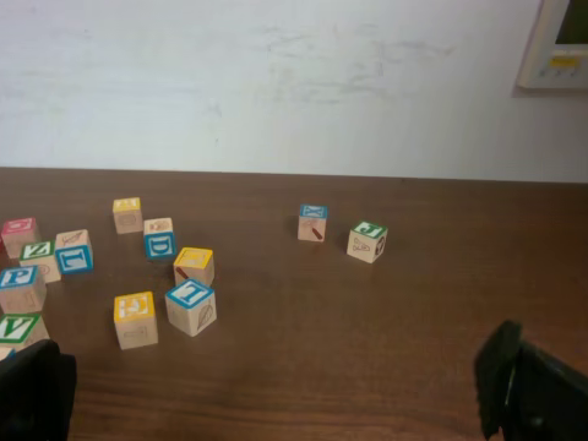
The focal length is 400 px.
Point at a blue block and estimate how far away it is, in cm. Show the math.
Location: (74, 257)
Opposite edges: (58, 262), (91, 257)
Apparent span = sqrt((91 - 58)^2 + (262 - 257)^2) = 33 px
Physical span: about 3.2 cm
Distance = focal length * physical span / apparent span = 400 * 3.2 / 33 = 38.8 cm
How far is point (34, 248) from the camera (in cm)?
39.2
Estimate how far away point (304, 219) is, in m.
0.462
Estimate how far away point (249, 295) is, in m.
0.381
